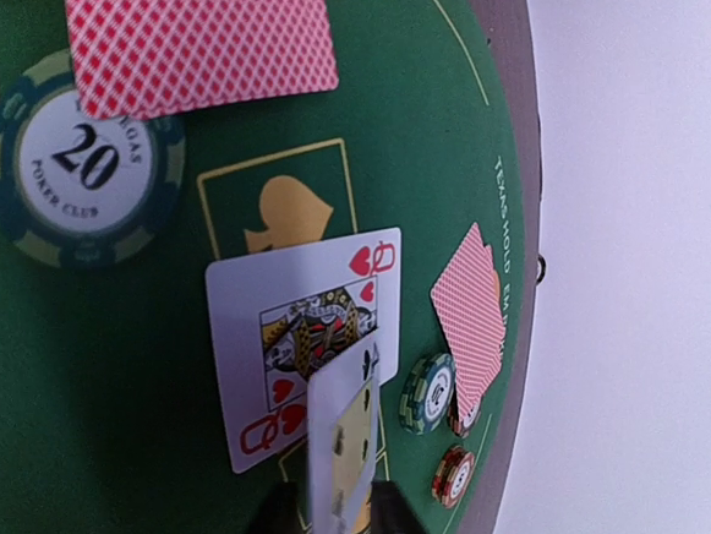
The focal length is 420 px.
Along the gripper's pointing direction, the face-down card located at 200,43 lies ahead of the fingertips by 2.4 cm.
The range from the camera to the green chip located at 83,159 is 6.2 cm.
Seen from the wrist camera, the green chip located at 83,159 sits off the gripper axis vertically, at 8.1 cm up.
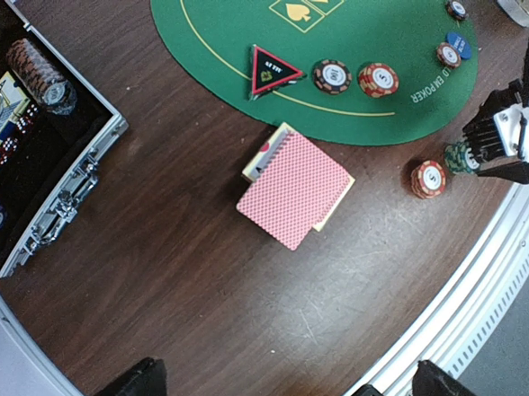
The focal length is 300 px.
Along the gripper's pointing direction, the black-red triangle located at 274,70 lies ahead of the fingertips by 26.5 cm.
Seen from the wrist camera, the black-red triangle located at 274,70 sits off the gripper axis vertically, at 11.5 cm up.
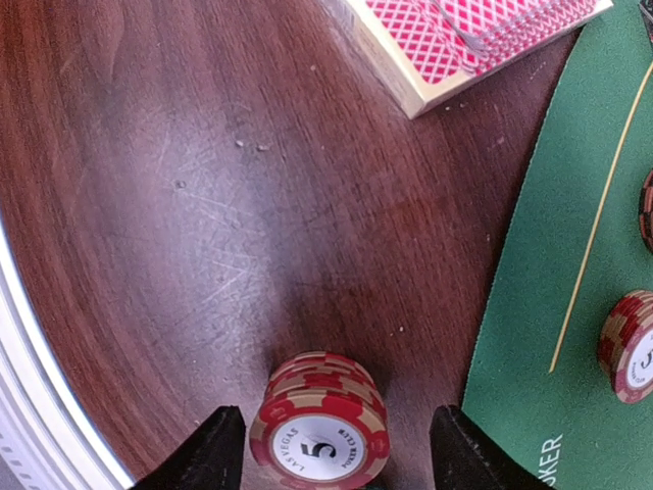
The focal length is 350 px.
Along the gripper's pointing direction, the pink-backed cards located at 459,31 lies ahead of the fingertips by 1.9 cm.
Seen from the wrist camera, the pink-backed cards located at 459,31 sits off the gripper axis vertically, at 10.6 cm up.
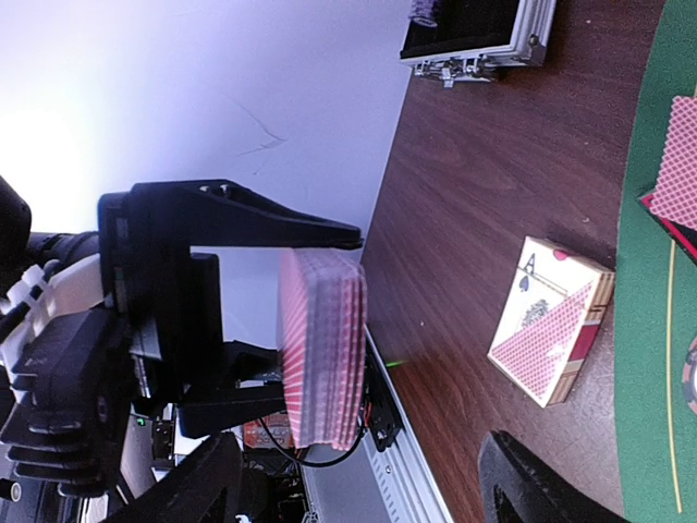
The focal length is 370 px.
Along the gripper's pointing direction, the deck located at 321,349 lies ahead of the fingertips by 2.3 cm.
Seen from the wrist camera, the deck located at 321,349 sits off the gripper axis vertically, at 2.1 cm up.
